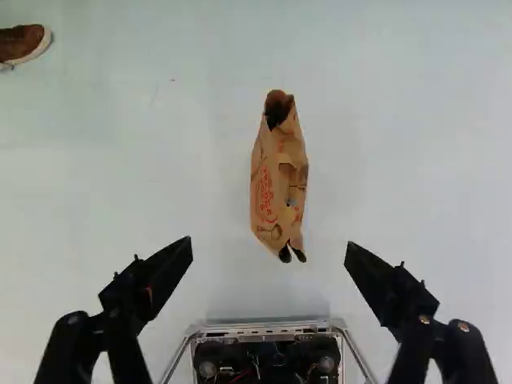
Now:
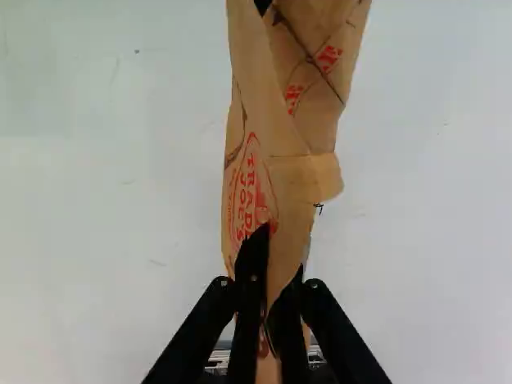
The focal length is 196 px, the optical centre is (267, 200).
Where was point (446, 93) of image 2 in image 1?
[409, 116]
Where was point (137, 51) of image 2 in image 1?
[173, 80]
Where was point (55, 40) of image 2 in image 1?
[109, 68]
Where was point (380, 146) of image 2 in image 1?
[359, 155]
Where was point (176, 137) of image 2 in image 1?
[200, 145]
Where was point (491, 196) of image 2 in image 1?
[453, 196]
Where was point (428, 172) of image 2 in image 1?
[399, 176]
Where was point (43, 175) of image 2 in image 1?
[90, 172]
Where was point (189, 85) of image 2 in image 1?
[213, 106]
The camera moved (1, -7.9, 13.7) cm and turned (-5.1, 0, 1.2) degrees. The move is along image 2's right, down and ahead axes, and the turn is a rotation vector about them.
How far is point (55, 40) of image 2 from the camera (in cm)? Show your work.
In image 1: (109, 68)
Lens distortion: too large to triangulate
Depth by eye ≈ 51.1 cm
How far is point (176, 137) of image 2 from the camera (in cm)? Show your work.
In image 1: (200, 145)
Lens distortion: small
With the camera's turn undone = (200, 145) rotated by (5.1, 0, -1.2) degrees = (197, 127)
Parallax in x = 197 - 176 = 21 px
Pixels from centre = 197 - 267 = -70 px
Depth = (focal length × move right - pixels from centre × move ahead) / parallax = (196 × 1 - (-70) × 13.7) / 21 = (196 - (-959)) / 21 = 1155 / 21 = 55.0 cm
